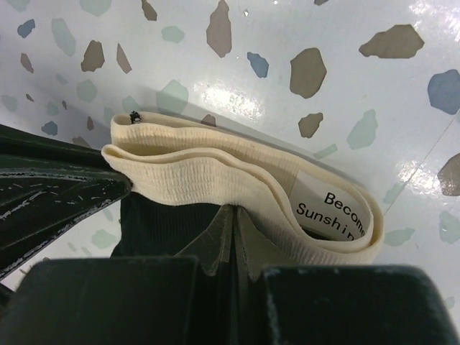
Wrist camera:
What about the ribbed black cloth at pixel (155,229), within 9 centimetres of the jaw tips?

Yep.

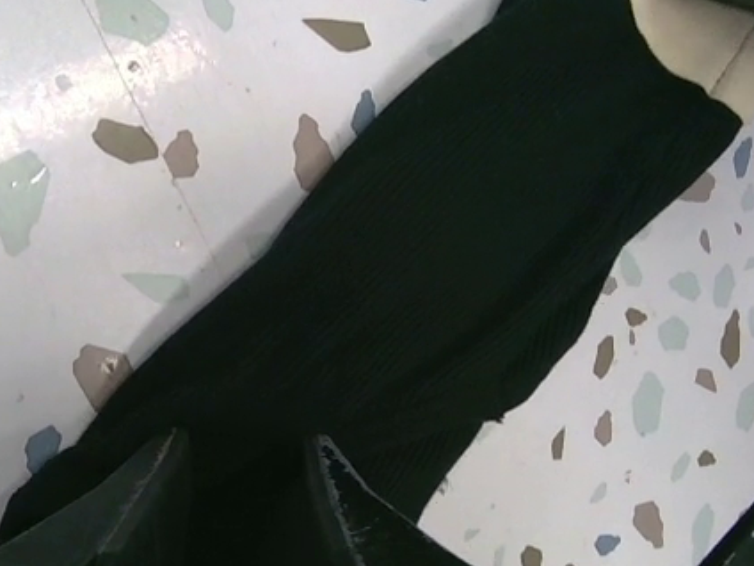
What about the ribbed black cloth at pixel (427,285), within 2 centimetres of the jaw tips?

Nope.

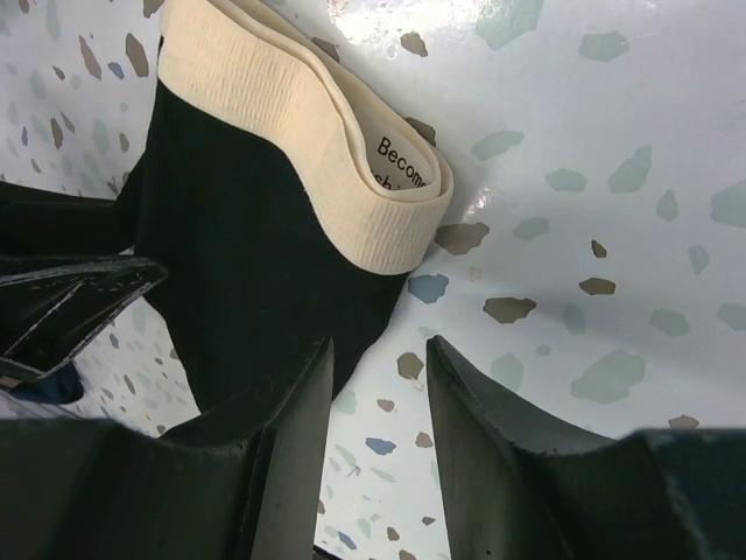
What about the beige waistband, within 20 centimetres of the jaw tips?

Yep.

